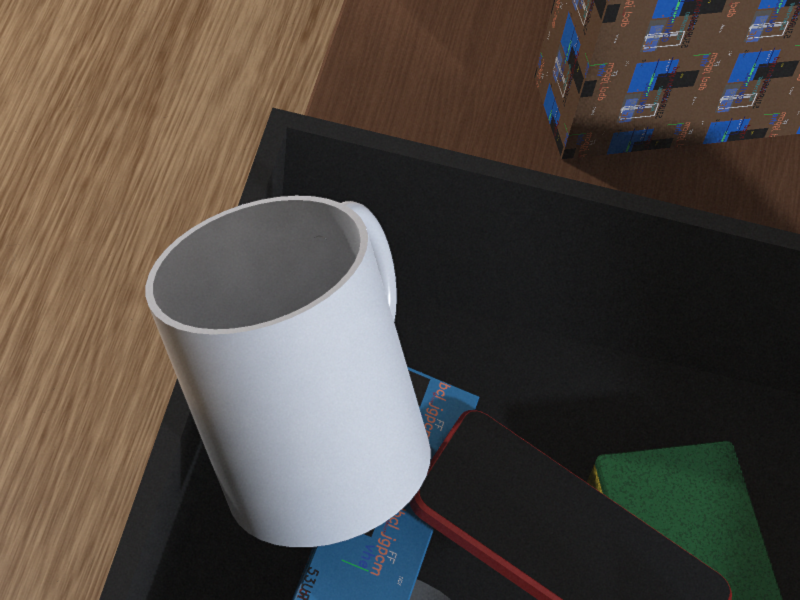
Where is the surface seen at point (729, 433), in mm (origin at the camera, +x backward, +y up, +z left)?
(-837, -68, -169)

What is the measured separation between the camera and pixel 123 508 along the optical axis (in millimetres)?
1534

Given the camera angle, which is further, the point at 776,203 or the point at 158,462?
the point at 776,203

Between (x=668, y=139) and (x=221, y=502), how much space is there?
0.339 m

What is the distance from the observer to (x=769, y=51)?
88.3 centimetres

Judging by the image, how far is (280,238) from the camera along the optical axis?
2.228 feet

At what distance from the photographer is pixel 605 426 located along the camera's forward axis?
2.729 feet

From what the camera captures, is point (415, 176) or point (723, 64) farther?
point (723, 64)

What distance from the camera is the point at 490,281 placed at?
83.3cm

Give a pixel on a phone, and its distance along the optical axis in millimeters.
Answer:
(550, 523), 704 millimeters

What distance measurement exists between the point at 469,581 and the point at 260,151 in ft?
0.742

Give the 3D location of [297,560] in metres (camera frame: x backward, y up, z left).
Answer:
(-0.774, -0.124, 0.049)

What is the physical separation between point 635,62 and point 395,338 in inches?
11.22

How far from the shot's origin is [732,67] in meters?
0.889

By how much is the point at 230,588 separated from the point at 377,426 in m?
0.162

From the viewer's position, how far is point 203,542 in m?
0.775

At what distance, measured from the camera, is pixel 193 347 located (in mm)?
612

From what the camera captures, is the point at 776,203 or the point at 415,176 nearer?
the point at 415,176
